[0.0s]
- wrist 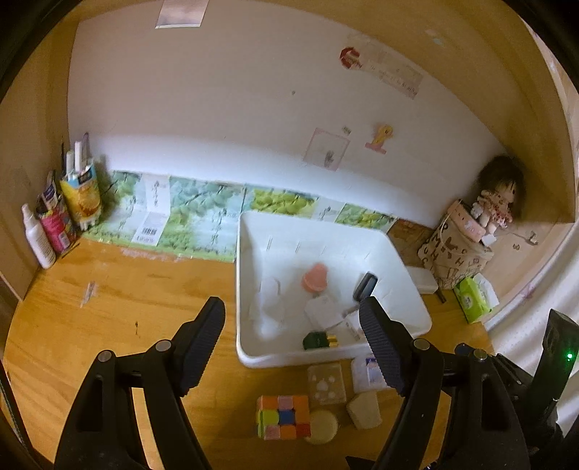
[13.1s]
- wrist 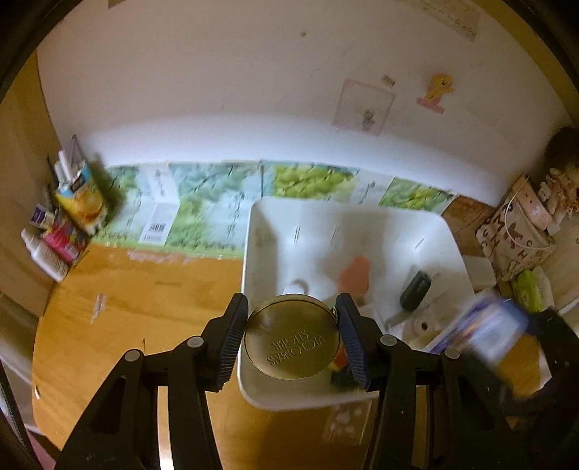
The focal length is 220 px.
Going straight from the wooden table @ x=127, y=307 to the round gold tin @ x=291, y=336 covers 29.2 centimetres.
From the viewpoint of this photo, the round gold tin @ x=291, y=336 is 10.2 centimetres away.
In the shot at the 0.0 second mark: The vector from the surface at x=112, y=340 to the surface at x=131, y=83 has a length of 40.9 centimetres.
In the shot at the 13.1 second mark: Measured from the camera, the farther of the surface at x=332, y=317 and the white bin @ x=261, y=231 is the white bin @ x=261, y=231.
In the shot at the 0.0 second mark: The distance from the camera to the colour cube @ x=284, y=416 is 18.5 centimetres.
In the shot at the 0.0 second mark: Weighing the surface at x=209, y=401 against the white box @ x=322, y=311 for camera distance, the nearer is the surface at x=209, y=401.
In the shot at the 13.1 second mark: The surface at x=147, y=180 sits 32.7 centimetres from the camera.
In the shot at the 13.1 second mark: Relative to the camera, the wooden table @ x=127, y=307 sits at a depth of 25.5 centimetres.
